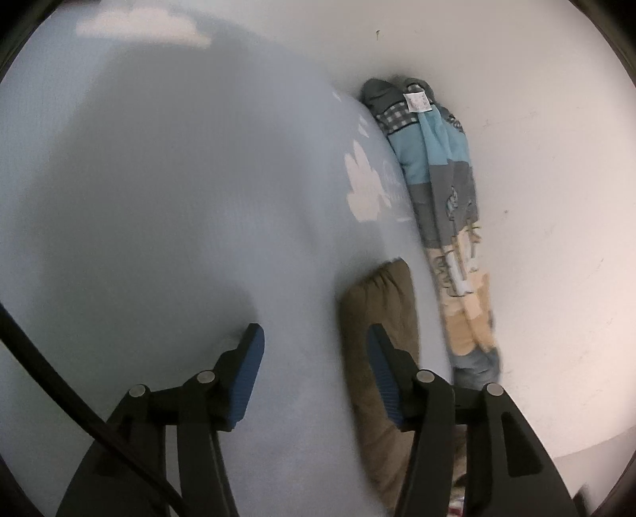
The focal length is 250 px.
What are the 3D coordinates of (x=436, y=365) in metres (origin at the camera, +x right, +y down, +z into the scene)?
(0.231, 0.191, 0.405)

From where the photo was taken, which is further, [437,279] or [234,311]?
[437,279]

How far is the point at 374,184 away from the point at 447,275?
26.1cm

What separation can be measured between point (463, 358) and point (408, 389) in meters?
0.55

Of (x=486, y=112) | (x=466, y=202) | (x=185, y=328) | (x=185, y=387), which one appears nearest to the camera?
(x=185, y=387)

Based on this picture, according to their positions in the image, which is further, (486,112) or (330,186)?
(486,112)

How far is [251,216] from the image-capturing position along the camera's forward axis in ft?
0.43

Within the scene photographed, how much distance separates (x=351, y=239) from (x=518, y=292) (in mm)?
956

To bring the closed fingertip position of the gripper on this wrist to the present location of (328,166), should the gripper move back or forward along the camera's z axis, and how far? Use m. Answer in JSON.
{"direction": "forward", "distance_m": 0.085}

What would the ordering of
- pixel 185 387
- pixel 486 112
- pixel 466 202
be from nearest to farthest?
pixel 185 387 → pixel 466 202 → pixel 486 112

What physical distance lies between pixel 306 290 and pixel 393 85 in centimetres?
43.7

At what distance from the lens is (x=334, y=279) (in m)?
0.19

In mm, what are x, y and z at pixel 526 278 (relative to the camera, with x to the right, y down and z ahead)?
(841, 51, 712)

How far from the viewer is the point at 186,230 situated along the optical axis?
9.8cm

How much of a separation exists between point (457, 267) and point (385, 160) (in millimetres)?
247

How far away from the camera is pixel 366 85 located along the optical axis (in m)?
0.38

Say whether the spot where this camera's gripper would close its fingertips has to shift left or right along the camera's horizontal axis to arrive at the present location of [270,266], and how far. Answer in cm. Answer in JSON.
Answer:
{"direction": "left", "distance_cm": 2.6}

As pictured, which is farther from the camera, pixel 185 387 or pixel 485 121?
pixel 485 121

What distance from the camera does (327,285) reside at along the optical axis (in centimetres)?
17.8

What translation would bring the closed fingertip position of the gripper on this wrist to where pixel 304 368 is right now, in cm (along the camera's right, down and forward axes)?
(-0.7, 2.8, 1.1)

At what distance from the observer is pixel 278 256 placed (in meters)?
0.14

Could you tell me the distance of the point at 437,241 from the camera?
0.43 meters

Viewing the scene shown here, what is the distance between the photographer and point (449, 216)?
400 millimetres

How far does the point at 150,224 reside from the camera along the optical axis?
0.08 m

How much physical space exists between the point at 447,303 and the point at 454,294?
0.99 inches

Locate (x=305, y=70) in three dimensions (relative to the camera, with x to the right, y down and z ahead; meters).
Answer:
(-0.014, -0.239, 0.229)

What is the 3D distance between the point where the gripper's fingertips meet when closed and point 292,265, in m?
0.04
